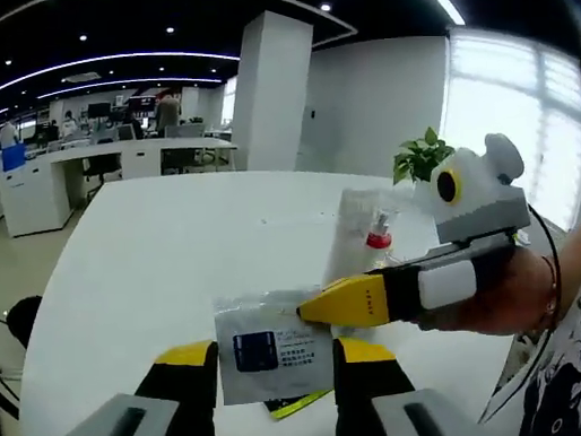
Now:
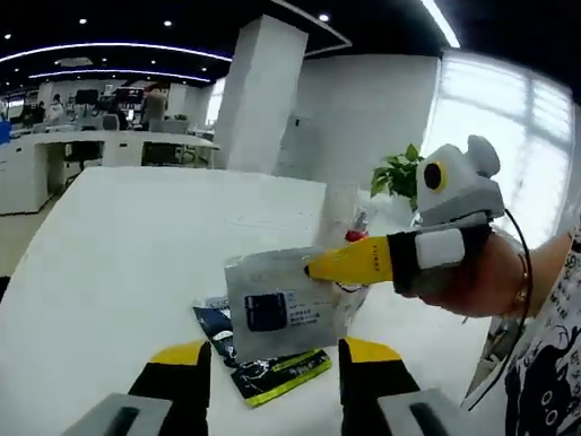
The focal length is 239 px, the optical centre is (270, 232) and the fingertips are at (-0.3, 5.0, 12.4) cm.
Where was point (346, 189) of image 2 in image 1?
[359, 198]
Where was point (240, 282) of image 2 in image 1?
[230, 321]
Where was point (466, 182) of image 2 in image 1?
[484, 192]
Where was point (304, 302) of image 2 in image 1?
[297, 341]
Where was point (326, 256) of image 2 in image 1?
[317, 298]
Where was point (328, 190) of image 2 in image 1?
[344, 197]
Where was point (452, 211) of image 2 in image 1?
[470, 227]
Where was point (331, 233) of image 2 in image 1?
[349, 242]
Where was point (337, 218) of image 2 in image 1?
[354, 227]
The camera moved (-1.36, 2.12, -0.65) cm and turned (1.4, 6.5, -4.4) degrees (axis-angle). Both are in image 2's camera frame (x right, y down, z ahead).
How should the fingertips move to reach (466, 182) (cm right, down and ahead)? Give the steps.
Match in image 1: (484, 192)
Lens distortion: too large to triangulate
Estimated depth ≈ 13.2 cm
Right of the camera ≈ 14.7 cm
Down from the camera ≈ -3.8 cm
From the fingertips = (right, down, depth) - fingertips = (14.7, -3.8, 13.2) - (-0.3, 5.0, 12.4) = (15.0, -8.8, 0.8) cm
Between the fingers? no
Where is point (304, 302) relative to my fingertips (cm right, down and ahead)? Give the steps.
Match in image 1: (297, 341)
Lens distortion: too large to triangulate
Estimated depth ≈ 12.9 cm
Right of the camera = (x - centre x) * depth / focal length = (304 - 270) * 12.9 / 239 = 1.8 cm
Down from the camera = (y - centre y) * depth / focal length = (302 - 232) * 12.9 / 239 = 3.8 cm
From the fingertips = (right, down, depth) - fingertips = (1.8, 3.8, 12.9) - (-0.3, 5.0, 12.4) = (2.1, -1.2, 0.5) cm
Between the fingers? maybe
